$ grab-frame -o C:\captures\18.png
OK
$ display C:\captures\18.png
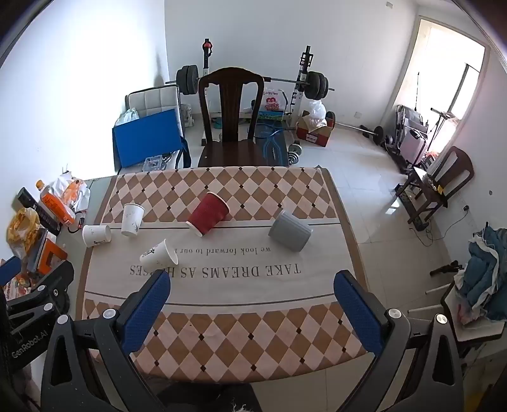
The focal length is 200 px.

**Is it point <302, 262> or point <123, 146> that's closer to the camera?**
point <302, 262>

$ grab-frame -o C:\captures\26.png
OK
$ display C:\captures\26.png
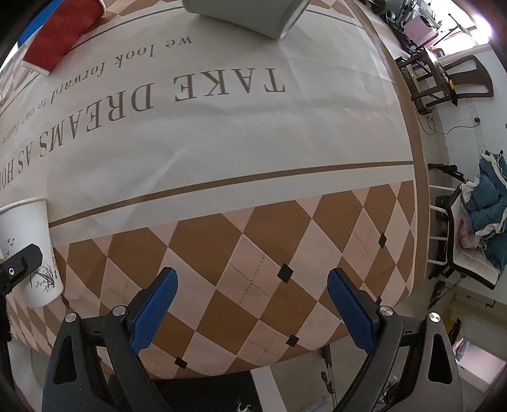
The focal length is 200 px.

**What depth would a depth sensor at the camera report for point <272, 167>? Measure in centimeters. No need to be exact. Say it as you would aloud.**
fifteen centimetres

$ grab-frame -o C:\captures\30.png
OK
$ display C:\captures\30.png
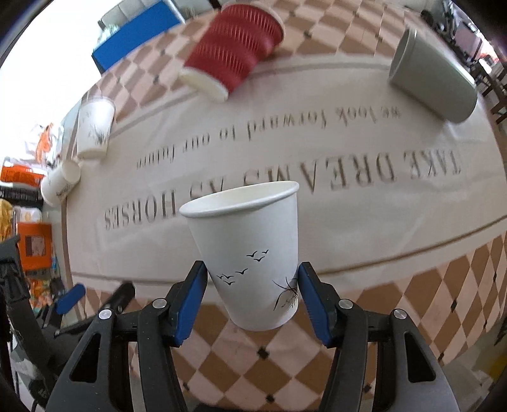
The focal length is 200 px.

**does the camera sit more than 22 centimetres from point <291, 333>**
no

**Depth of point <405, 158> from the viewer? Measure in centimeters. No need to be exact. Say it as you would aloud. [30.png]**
fifteen centimetres

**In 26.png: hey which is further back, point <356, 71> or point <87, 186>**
point <356, 71>

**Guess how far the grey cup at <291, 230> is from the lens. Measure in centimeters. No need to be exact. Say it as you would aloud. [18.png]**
fifty-one centimetres

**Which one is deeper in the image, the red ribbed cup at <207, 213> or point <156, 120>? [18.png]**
point <156, 120>

